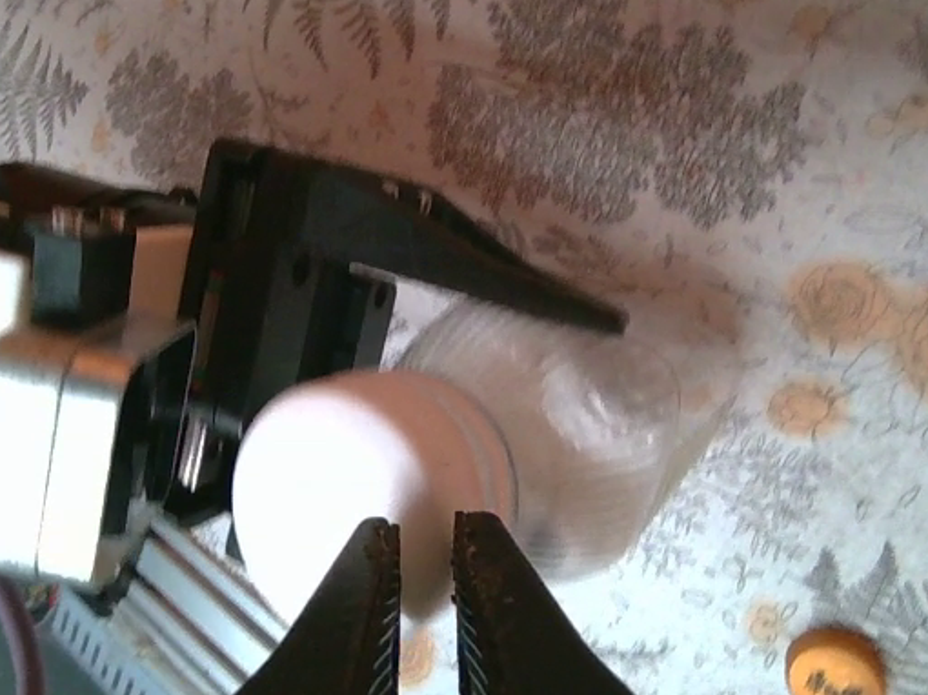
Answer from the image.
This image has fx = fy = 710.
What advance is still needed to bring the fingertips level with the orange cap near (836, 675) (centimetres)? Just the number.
8.6
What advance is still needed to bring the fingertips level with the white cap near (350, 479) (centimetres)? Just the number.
0.8
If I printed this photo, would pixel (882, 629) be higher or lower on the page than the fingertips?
Lower
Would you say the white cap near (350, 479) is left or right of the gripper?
left
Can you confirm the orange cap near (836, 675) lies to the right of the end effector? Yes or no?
Yes
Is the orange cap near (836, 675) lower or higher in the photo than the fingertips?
Lower
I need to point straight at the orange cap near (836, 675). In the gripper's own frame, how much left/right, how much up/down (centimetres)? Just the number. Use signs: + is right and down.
(14.0, 14.6)
